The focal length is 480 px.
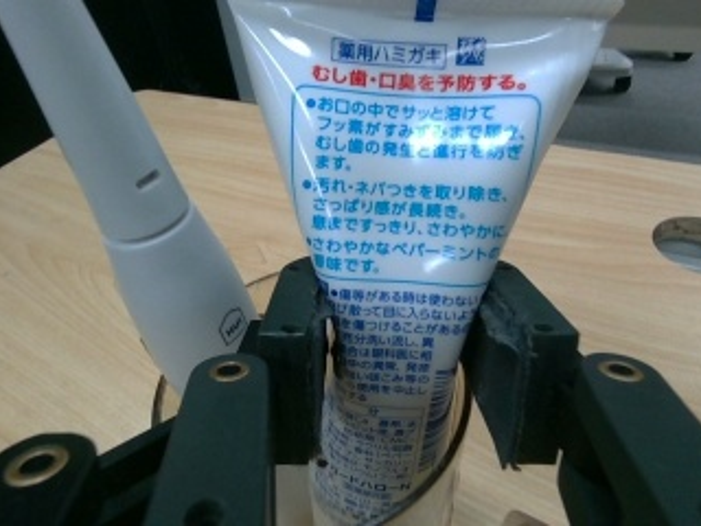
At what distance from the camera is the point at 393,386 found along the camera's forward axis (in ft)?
0.302

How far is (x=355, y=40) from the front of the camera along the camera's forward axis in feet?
0.240

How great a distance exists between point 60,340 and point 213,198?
5.58 inches

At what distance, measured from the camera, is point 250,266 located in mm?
296

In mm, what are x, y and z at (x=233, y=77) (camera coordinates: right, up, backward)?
(-338, 535, -1373)

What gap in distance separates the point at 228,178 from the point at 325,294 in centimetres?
30.9

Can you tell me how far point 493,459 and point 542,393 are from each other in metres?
0.136

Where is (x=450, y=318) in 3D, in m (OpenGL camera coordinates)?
(0.018, -0.010, -0.087)

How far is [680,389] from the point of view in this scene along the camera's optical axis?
0.204 metres

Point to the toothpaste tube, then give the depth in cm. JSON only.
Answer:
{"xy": [406, 207], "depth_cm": 8.1}

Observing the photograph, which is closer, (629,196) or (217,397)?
(217,397)

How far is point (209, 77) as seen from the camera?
1361 millimetres

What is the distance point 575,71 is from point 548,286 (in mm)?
200

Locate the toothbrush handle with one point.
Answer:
(136, 174)

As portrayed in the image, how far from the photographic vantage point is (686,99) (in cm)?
141.6

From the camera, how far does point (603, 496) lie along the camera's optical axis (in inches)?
2.55

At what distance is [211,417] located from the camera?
2.35 inches

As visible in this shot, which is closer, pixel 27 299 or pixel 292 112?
pixel 292 112
